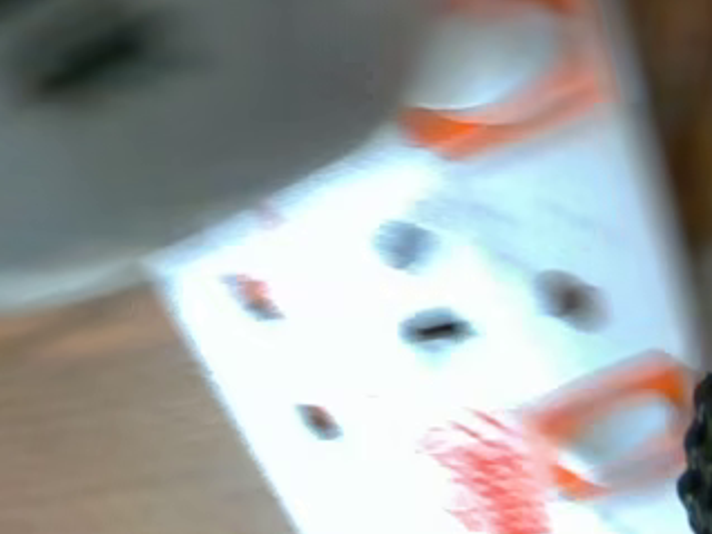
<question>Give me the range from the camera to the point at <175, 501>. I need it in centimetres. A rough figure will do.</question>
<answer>17cm</answer>
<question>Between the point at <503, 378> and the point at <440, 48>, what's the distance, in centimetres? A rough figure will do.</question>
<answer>4cm</answer>
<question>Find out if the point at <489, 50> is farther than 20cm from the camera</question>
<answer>no</answer>
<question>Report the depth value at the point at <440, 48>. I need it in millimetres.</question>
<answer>78mm</answer>
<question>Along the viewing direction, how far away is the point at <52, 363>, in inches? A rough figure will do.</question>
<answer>6in</answer>
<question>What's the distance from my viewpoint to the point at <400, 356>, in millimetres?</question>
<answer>100mm</answer>
